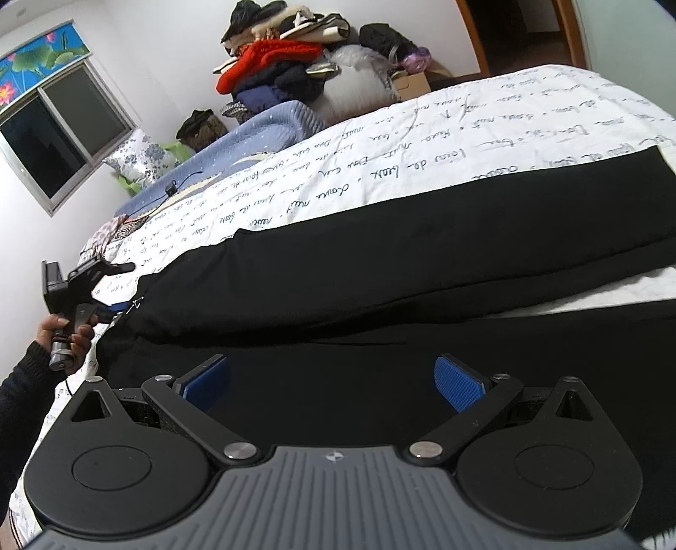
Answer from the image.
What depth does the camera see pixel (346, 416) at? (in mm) 192 mm
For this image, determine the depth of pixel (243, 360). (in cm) 27.1 cm
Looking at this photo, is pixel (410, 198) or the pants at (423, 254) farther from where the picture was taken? Pixel (410, 198)
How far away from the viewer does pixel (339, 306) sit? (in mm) 239 mm
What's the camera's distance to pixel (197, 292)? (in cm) 34.9 cm
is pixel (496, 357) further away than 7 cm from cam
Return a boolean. True
